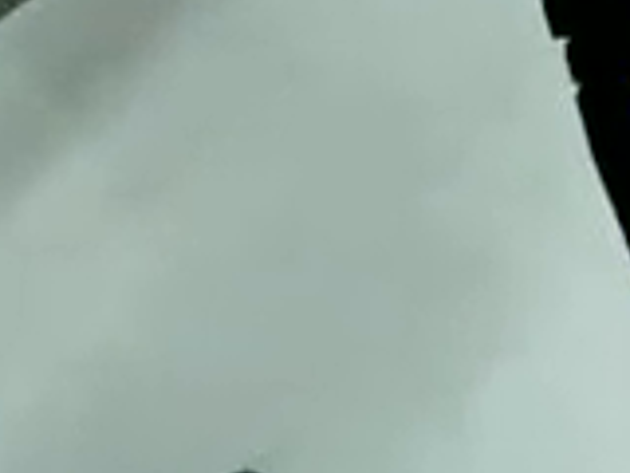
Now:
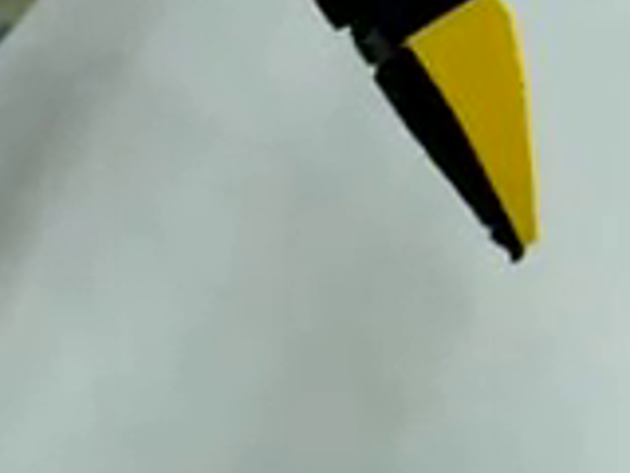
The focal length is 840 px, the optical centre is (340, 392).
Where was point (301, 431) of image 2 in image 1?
[341, 395]
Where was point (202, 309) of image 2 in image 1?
[274, 250]
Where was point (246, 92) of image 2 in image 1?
[362, 57]
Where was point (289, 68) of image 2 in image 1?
[413, 51]
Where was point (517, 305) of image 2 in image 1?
[563, 338]
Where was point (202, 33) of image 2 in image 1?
out of view
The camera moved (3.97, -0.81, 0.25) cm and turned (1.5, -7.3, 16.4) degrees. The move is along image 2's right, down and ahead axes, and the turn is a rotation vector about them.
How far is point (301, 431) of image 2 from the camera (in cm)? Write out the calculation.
Match in image 1: (341, 395)
Lens distortion: small
Corrected for the turn = (341, 395) rotated by (-1.5, 7.3, -16.4) degrees = (451, 401)
Shift in x = 451 - 301 = 150 px
Pixels from centre = 451 - 340 = 111 px
Depth = (focal length · move right - pixels from centre · move ahead) / shift = (840 · 3.97 - 111 · 0.25) / 150 = (3334.8 - 27.75) / 150 = 3307.05 / 150 = 22.0 cm
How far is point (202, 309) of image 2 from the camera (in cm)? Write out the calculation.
Match in image 1: (274, 250)
Lens distortion: small
Corrected for the turn = (274, 250) rotated by (-1.5, 7.3, -16.4) degrees = (346, 282)
Shift in x = 346 - 202 = 144 px
Pixels from centre = 346 - 340 = 6 px
Depth = (focal length · move right - pixels from centre · move ahead) / shift = (840 · 3.97 - 6 · 0.25) / 144 = (3334.8 - 1.5) / 144 = 3333.3 / 144 = 23.1 cm
